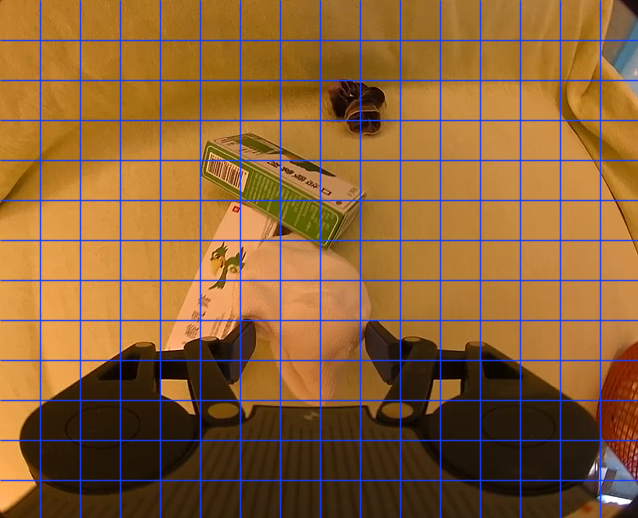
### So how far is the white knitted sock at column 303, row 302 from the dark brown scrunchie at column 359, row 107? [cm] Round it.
19cm.

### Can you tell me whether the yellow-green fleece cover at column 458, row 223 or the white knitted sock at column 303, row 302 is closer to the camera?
The white knitted sock.

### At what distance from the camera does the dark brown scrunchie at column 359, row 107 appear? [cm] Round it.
24cm.

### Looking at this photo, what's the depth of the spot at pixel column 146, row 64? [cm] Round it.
18cm.

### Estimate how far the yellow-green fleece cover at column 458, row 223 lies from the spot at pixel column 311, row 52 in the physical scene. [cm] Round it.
21cm.

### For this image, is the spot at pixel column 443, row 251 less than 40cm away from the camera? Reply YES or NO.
YES.

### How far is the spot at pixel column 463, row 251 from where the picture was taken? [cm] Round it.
24cm.

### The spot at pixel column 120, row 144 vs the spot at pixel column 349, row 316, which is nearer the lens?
The spot at pixel column 349, row 316.

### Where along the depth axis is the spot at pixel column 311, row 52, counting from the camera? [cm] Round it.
23cm.

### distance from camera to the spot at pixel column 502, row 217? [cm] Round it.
25cm.

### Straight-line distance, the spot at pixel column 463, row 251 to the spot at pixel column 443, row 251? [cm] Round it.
2cm.

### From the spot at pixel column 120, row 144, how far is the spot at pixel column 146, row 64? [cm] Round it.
11cm.

